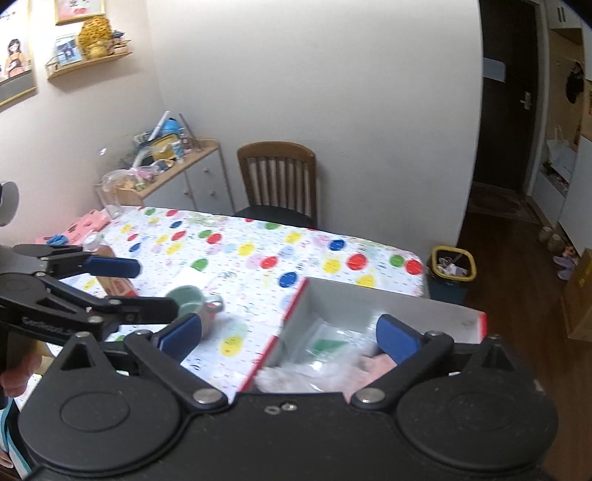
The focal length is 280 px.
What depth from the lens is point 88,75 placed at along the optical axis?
78.3cm

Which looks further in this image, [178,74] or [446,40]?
[178,74]

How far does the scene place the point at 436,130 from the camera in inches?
36.66

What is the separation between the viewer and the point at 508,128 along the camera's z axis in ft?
5.82

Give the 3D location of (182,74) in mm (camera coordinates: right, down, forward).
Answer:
(-559, -922, 1133)

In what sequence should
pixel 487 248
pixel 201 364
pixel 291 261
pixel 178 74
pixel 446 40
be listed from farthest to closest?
1. pixel 487 248
2. pixel 178 74
3. pixel 446 40
4. pixel 291 261
5. pixel 201 364

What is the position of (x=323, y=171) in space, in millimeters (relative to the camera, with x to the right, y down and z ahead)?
(155, -380, 1247)

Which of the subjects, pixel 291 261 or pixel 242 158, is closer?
pixel 291 261

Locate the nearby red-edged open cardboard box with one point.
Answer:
(370, 300)

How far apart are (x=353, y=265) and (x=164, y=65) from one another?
4.706 feet

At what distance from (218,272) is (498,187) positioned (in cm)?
283.5

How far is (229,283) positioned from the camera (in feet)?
1.81

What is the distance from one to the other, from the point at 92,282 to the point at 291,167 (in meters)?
0.98

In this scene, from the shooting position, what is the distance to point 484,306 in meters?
1.21

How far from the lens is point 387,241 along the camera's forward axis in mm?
1354

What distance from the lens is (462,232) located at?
1719 millimetres

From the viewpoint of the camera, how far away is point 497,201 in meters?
1.98

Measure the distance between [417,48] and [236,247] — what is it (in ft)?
3.24
